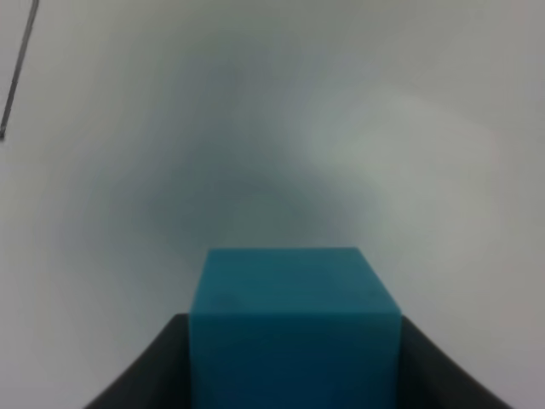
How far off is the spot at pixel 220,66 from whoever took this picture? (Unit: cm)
roughly 21.9 centimetres
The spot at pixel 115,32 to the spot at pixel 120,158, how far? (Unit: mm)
roughly 54 millimetres
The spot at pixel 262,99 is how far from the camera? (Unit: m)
roughly 0.219 metres
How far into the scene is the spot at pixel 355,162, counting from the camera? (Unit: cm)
roughly 22.0 centimetres
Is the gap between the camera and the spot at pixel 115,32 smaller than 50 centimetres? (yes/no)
yes
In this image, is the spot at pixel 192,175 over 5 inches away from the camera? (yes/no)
yes
